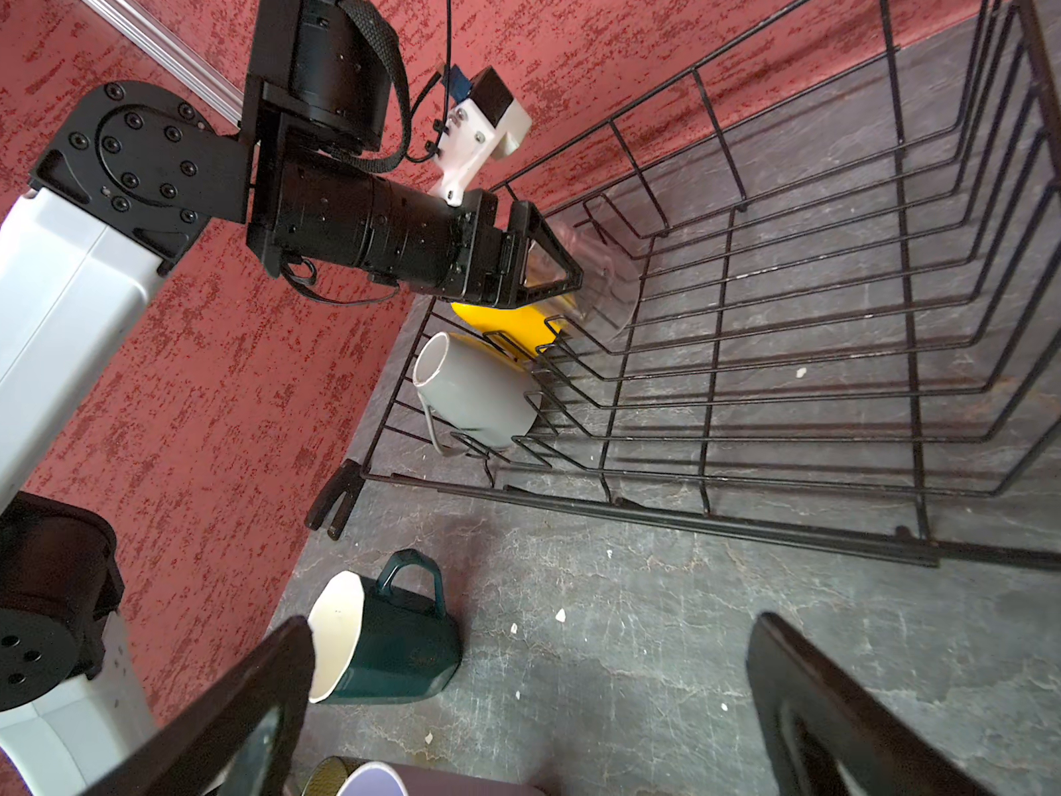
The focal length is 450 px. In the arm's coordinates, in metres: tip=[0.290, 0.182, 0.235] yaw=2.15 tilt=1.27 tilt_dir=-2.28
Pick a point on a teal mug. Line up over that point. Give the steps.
Teal mug: at (383, 634)
Where the gripper would land: (823, 731)
Gap right in the image ≈ -0.251 m
Gap up in the image ≈ 0.059 m
Image right, in the arm's axes = (cos(yaw), sin(yaw)) = (cos(2.15), sin(2.15)) = (-0.547, 0.837)
Image up, in the arm's axes = (-sin(yaw), cos(yaw)) = (-0.837, -0.547)
Move = gap right · image right + gap up · image up = -0.251 · (-0.547, 0.837) + 0.059 · (-0.837, -0.547) = (0.088, -0.242) m
Target = tip + move = (0.290, 0.182) + (0.088, -0.242) = (0.378, -0.060) m
Distance to move = √(0.088² + (-0.242)²) = 0.258 m
Lined up before moving (within 0.02 m)? 0.258 ≥ 0.02, so no
